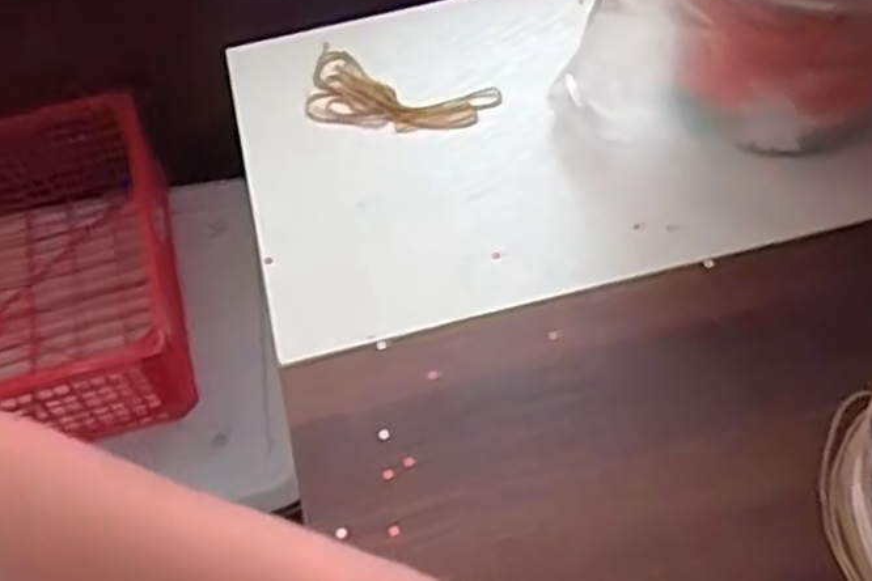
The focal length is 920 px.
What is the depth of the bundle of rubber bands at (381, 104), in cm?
65.0
